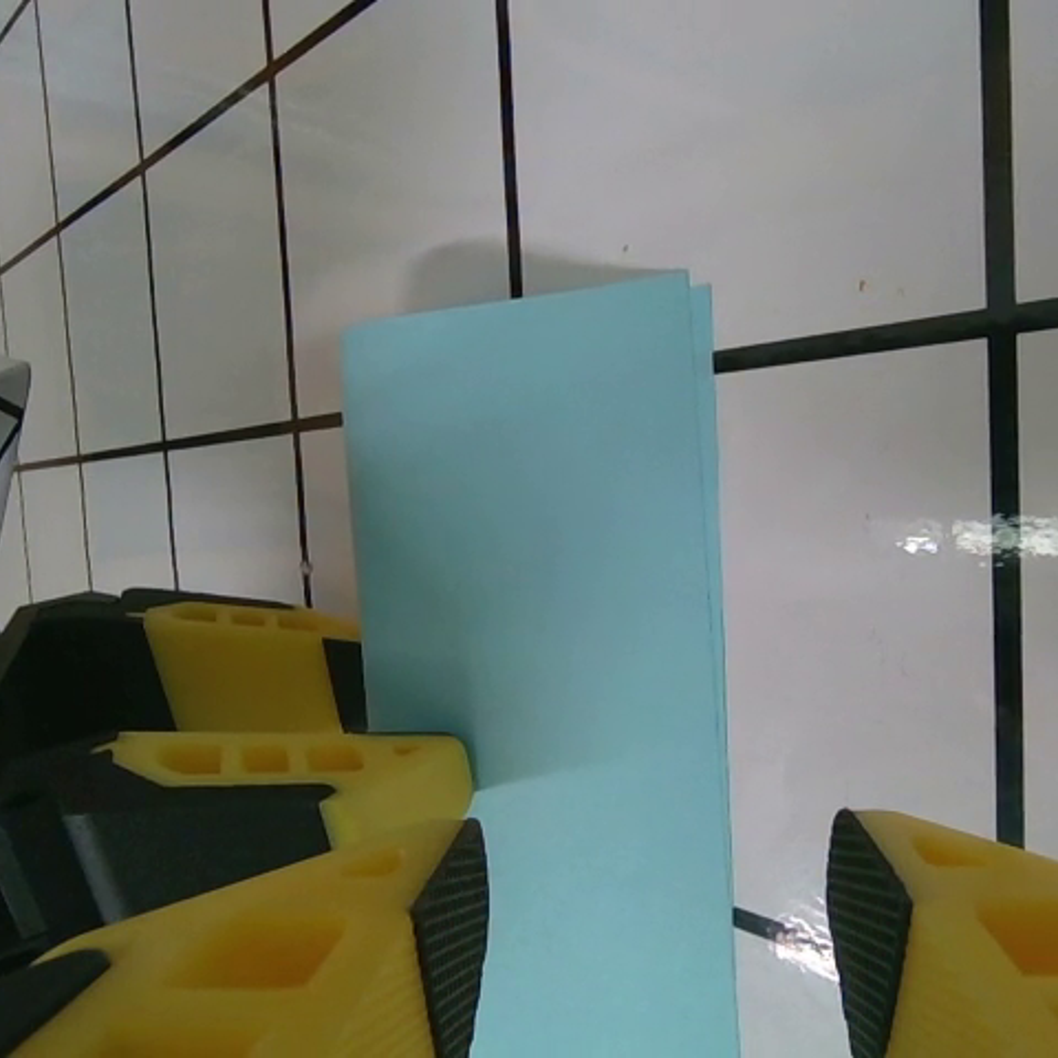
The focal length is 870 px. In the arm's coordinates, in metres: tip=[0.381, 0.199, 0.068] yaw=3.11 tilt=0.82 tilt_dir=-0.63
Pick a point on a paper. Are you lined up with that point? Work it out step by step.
Paper: at (541, 508)
Going straight down, the gripper lands at: (896, 746)
Error right in the image ≈ -0.071 m
Error up in the image ≈ 0.038 m
Image right, in the arm's axes = (cos(yaw), sin(yaw)) = (cos(3.11), sin(3.11)) = (-1.000, 0.032)
Image up, in the arm's axes = (-sin(yaw), cos(yaw)) = (-0.032, -1.000)
Move = error right · image right + error up · image up = -0.071 · (-1.000, 0.032) + 0.038 · (-0.032, -1.000) = (0.070, -0.040) m
Goal = tip + move = (0.381, 0.199) + (0.070, -0.040) = (0.451, 0.159) m
Length of the move = √(0.070² + (-0.040)²) = 0.081 m
Lined up (within 0.02 m)? 0.081 ≥ 0.02, so no
